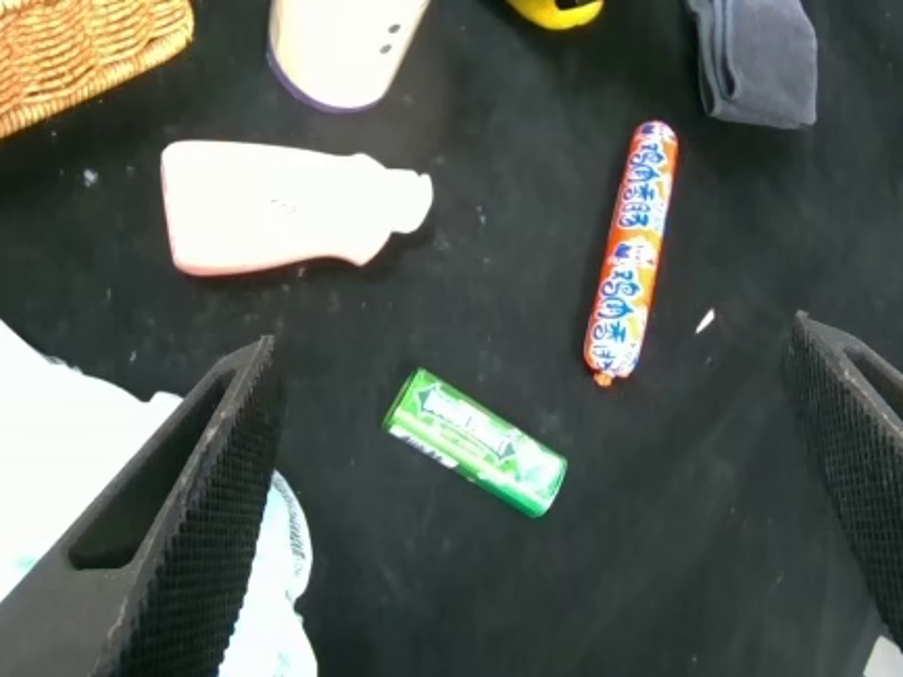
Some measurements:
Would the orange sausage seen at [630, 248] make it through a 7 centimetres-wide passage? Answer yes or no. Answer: yes
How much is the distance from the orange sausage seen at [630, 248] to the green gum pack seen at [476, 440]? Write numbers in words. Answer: fourteen centimetres
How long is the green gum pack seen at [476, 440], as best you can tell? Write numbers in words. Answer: eight centimetres
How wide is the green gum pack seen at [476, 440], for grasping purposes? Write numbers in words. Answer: three centimetres
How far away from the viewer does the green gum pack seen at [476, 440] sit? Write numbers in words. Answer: twenty-nine centimetres
